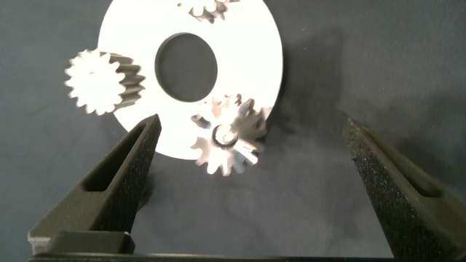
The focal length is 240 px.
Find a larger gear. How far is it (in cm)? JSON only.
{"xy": [230, 124], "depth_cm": 14.1}
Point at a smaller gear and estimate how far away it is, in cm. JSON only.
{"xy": [104, 82], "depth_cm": 15.4}
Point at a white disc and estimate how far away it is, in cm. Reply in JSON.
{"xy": [143, 22], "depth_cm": 16.6}
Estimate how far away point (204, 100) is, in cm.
17.4
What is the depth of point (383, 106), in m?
0.16
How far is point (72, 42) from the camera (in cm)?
18.9
